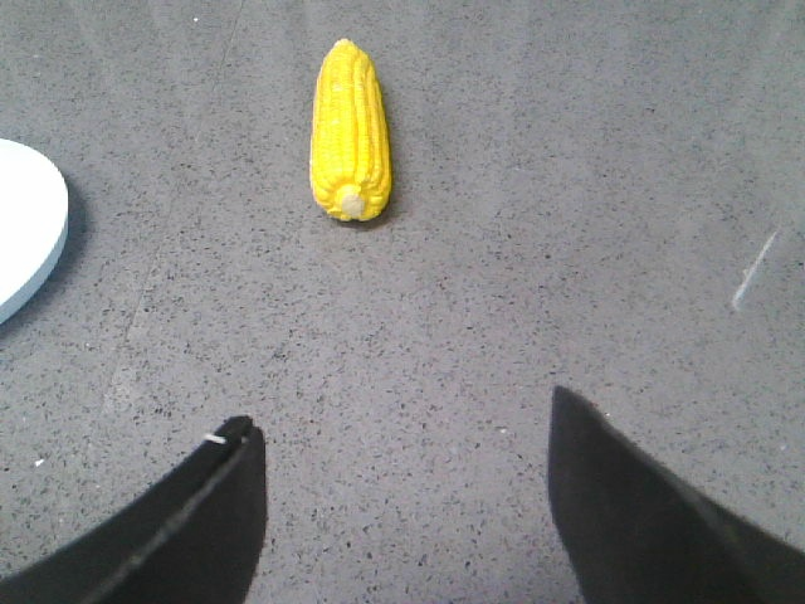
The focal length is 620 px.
the corn located at x=349, y=130 width: 5.0 cm
